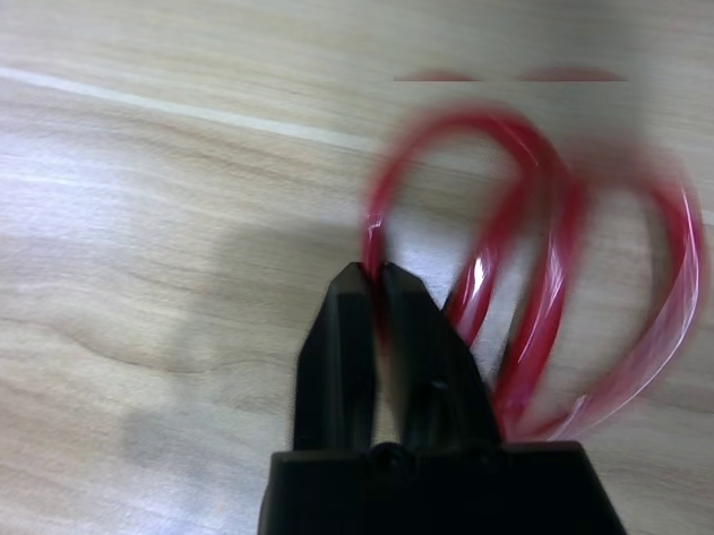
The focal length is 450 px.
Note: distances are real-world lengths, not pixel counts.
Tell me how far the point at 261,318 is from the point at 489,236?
0.236 ft

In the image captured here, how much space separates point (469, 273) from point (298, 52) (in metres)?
0.09

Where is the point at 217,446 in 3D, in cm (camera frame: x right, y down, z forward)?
(-4.3, 5.6, 13.7)

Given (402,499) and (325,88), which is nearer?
(402,499)

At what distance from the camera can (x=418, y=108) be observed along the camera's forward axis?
13.3 cm

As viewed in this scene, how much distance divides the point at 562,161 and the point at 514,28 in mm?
42

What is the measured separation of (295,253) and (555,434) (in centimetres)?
9.3

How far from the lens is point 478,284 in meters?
0.13

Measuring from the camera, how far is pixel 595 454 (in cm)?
13.0

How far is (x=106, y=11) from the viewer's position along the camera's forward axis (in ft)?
0.46

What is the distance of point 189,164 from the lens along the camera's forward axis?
0.14 metres

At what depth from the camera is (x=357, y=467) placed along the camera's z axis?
6.0 centimetres

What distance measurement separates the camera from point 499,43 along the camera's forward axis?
13.2cm

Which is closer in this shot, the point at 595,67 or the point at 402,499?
the point at 402,499

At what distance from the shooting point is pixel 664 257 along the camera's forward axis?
129 mm

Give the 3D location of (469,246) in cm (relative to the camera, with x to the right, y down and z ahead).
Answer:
(3.2, -0.6, 12.8)

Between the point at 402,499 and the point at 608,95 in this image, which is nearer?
the point at 402,499

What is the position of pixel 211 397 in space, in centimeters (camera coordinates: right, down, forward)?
(-4.5, 4.0, 13.7)

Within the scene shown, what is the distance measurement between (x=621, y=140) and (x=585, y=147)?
1.1 centimetres

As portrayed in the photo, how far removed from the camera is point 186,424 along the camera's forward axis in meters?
0.14
